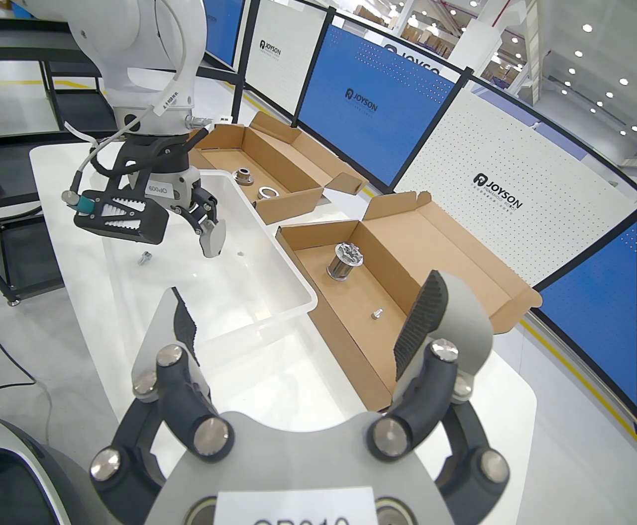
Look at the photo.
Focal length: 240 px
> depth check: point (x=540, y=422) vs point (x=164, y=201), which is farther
point (x=540, y=422)
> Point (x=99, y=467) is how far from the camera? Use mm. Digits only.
57
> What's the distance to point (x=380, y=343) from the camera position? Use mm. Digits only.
402
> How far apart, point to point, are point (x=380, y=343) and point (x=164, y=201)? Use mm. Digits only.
376
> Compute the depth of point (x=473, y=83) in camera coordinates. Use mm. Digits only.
1645
